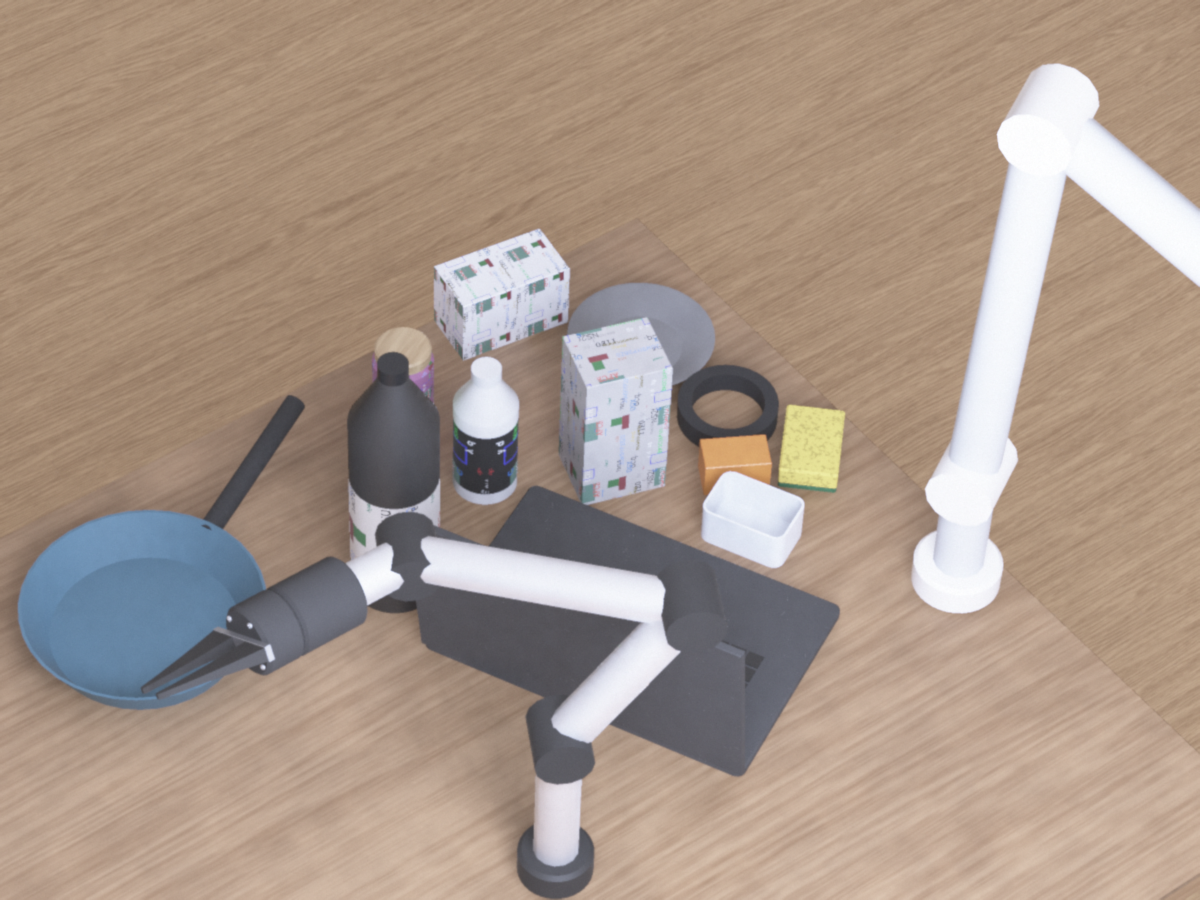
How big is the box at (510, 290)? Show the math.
Physical span ≈ 15.4 cm
Edge pixels: (434, 318), (569, 269)
Span in the image = √((569 − 434)² + (318 − 269)²) = 144 px
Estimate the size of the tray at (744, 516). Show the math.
Physical span ≈ 10.3 cm
Edge pixels: (705, 500), (798, 538)
Span in the image = √((798 − 705)² + (538 − 500)²) = 100 px
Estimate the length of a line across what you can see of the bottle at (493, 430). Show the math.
Physical span ≈ 6.4 cm
Edge pixels: (453, 430), (517, 430)
Span in the image = 517 − 453 = 64 px
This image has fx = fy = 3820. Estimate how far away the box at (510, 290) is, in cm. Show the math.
Distance = focal length × physical span ÷ span in the image = 3820 × 15.4 ÷ 144 = 408.5 cm
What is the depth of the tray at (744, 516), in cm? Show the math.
Distance = focal length × physical span ÷ span in the image = 3820 × 10.3 ÷ 100 = 393.5 cm
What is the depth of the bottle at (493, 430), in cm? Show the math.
Distance = focal length × physical span ÷ span in the image = 3820 × 6.4 ÷ 64 = 382.0 cm
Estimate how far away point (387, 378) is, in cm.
354.6
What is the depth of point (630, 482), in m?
3.85
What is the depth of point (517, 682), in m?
3.69
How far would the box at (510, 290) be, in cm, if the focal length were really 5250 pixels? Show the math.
Distance = focal length × physical span ÷ span in the image = 5250 × 15.4 ÷ 144 = 561.5 cm
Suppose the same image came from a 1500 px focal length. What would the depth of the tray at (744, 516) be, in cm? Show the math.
Distance = focal length × physical span ÷ span in the image = 1500 × 10.3 ÷ 100 = 154.5 cm
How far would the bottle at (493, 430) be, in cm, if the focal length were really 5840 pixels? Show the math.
Distance = focal length × physical span ÷ span in the image = 5840 × 6.4 ÷ 64 = 584.0 cm
